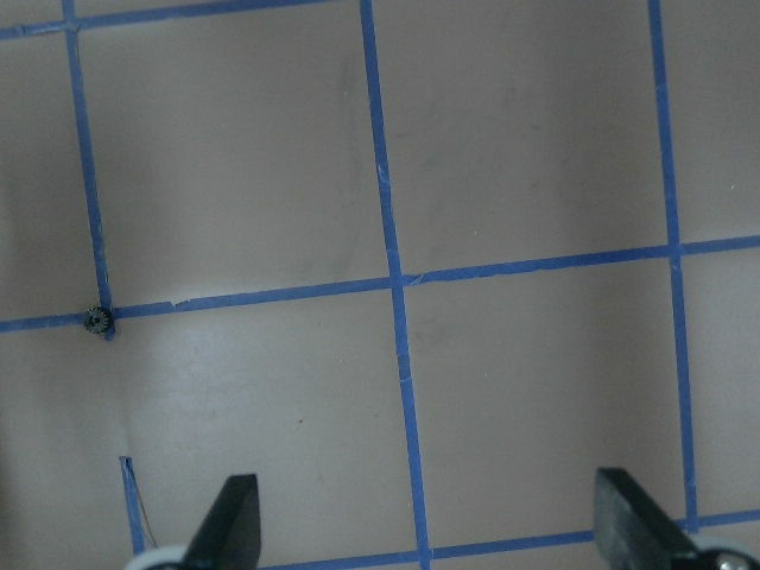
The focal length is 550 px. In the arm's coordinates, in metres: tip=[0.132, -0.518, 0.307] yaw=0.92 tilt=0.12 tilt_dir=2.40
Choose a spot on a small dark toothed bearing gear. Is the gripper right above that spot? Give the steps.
Small dark toothed bearing gear: at (99, 320)
Spot straight below the gripper: (394, 354)
Offset right in the image ~ -0.248 m
Offset up in the image ~ 0.035 m
Image right, in the arm's axes = (cos(yaw), sin(yaw)) = (cos(0.92), sin(0.92)) = (0.606, 0.796)
Image up, in the arm's axes = (-sin(yaw), cos(yaw)) = (-0.796, 0.606)
Move = offset right * image right + offset up * image up = -0.248 * (0.606, 0.796) + 0.035 * (-0.796, 0.606) = (-0.178, -0.176) m
New position = tip + move = (0.132, -0.518) + (-0.178, -0.176) = (-0.046, -0.694) m
Length of the move = sqrt((-0.178)**2 + (-0.176)**2) = 0.250 m
Lined up (within 0.02 m)? 0.250 >= 0.02, so no
